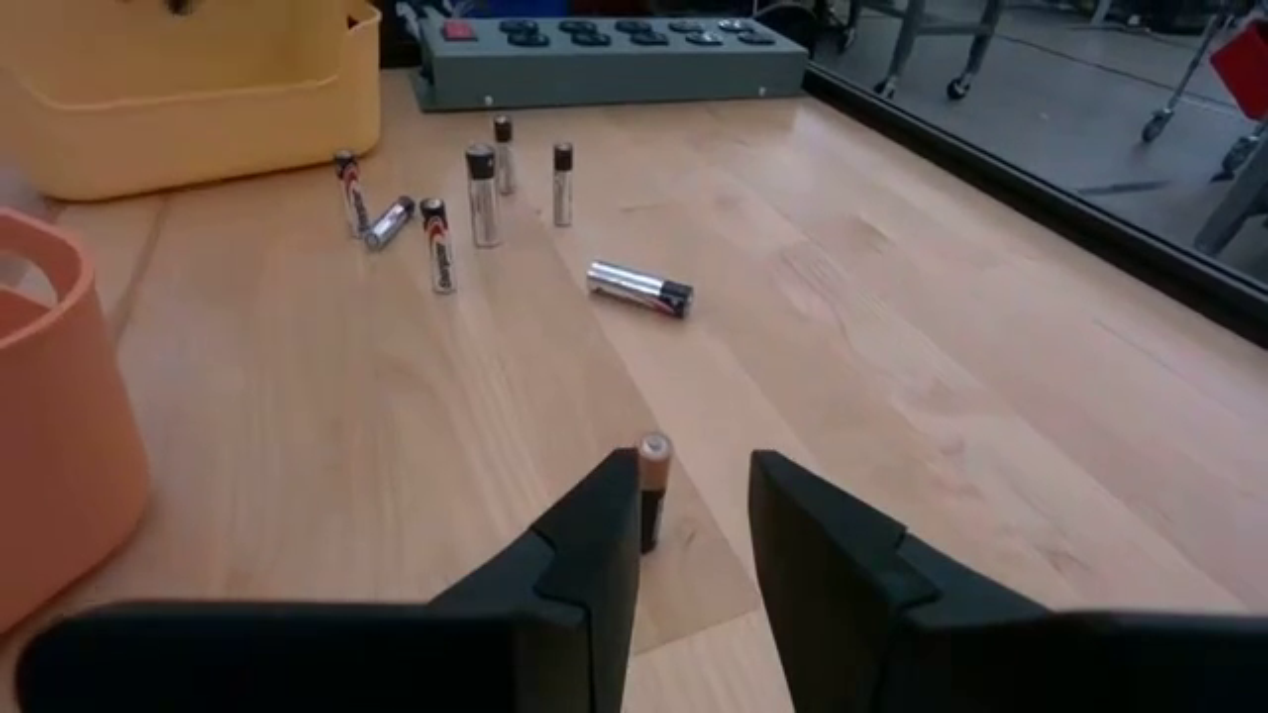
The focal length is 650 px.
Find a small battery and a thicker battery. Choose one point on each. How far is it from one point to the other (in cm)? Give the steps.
Small battery: pixel (640, 288), depth ~ 29.6 cm
Thicker battery: pixel (482, 161), depth ~ 30.4 cm
Offset in the image plane ~ 9.6 cm
Depth offset = 30.4 - 29.6 = 0.8 cm
Total distance = sqrt(offset in the image plane**2 + depth offset**2) = sqrt(9.6**2 + 0.8**2) = 9.6 cm
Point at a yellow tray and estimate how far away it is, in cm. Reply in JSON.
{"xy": [169, 119], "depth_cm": 32.5}
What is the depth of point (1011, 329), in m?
0.306
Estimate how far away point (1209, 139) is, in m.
3.299
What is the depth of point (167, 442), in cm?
21.4
